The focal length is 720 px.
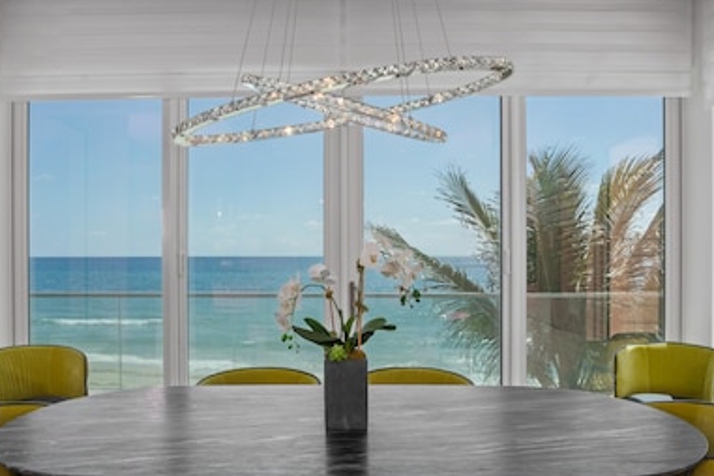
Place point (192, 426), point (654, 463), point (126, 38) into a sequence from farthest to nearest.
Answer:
point (126, 38)
point (192, 426)
point (654, 463)

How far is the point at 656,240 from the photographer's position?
14.6 ft

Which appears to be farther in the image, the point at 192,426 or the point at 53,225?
the point at 53,225

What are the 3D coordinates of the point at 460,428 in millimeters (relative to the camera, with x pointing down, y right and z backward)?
(559, 302, -2100)

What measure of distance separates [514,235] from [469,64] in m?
2.18

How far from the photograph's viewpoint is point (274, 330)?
4.46 meters

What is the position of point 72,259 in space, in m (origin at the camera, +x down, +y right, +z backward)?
(0.14, -1.78, -4.46)

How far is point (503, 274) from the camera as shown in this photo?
4397 millimetres

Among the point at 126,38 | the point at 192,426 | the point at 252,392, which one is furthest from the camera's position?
the point at 126,38

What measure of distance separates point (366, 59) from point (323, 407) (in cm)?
246

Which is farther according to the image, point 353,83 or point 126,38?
point 126,38

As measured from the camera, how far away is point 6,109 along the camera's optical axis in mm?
4336

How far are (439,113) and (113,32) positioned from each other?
6.54 ft

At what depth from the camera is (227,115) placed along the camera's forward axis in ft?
8.12

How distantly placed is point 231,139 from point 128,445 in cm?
127

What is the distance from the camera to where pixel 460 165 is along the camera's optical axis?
4.44m

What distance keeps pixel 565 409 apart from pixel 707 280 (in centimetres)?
224

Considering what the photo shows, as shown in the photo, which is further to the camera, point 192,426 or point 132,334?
point 132,334

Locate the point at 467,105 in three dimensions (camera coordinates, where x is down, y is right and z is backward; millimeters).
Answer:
(-816, 682, -4464)

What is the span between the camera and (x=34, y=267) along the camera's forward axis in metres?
4.46

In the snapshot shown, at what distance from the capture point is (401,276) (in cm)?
209

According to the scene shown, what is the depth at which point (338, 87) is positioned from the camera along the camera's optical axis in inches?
91.1

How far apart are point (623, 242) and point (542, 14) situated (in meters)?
1.46
